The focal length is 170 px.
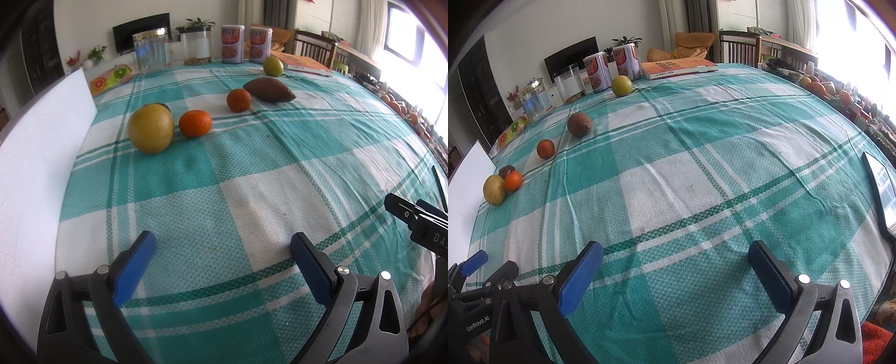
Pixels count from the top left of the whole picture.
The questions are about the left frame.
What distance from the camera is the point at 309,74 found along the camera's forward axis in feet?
1.261

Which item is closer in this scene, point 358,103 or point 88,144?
point 88,144

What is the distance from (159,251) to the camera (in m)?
0.108

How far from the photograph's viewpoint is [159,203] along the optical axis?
0.131 m

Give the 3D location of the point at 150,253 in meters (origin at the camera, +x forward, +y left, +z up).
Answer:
(0.099, 0.046, -0.044)

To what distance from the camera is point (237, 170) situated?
15.1 centimetres

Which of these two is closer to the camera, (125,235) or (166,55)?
(125,235)

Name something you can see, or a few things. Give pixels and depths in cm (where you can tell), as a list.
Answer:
- orange book [305,63]: 40.2 cm
- large round yellow fruit [151,128]: 13.8 cm
- dimpled orange tangerine [195,123]: 16.4 cm
- round green fruit [272,66]: 31.1 cm
- flat white board [36,157]
- small dark fruit [163,105]

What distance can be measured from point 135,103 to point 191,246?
0.261 m

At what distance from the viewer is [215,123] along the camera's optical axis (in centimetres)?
19.7

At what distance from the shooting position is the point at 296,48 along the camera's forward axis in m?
1.591

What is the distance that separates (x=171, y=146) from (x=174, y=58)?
39.0cm

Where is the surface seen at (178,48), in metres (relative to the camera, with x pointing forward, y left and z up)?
(0.359, 0.122, 0.381)

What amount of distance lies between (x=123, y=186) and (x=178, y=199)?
5.7cm

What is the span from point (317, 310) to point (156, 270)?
113 millimetres

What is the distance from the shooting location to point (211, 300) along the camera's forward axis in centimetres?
8.9

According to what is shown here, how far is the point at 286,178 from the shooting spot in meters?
0.146

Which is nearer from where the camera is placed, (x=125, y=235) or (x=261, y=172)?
(x=125, y=235)
